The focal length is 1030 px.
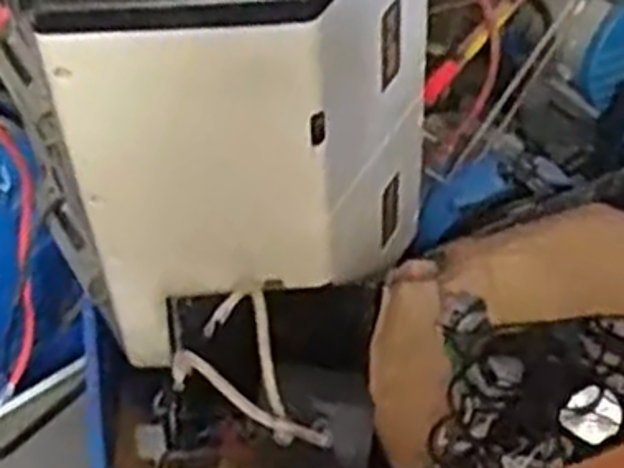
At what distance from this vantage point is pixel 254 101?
42.56 inches

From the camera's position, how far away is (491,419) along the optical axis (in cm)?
120.9

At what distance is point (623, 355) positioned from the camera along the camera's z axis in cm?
120.2

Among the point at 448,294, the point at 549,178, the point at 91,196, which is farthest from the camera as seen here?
the point at 549,178

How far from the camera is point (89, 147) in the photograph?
3.672ft

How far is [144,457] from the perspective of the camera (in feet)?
4.667

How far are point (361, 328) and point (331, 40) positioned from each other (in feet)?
1.291

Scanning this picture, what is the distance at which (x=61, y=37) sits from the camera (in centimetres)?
100.3

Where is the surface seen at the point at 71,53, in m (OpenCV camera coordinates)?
(-0.240, -0.180, 1.017)

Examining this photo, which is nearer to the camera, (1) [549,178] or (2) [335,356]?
(2) [335,356]

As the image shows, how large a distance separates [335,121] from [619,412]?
451 millimetres

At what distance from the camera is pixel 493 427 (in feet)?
3.953

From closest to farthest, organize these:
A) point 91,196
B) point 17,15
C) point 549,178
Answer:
point 17,15 < point 91,196 < point 549,178

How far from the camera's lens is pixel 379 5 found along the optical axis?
1088 millimetres

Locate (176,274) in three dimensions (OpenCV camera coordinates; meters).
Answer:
(-0.165, 0.049, 1.253)

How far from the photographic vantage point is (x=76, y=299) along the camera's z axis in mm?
1620

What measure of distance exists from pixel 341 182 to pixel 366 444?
301mm

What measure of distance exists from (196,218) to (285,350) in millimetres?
199

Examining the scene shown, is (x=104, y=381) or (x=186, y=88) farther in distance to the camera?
(x=104, y=381)

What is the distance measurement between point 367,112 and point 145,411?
54.2cm

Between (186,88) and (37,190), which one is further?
(37,190)

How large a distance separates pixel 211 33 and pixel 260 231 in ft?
0.896

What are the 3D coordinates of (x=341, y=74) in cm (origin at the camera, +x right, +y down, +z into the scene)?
(3.0, -16.4, 106.0)
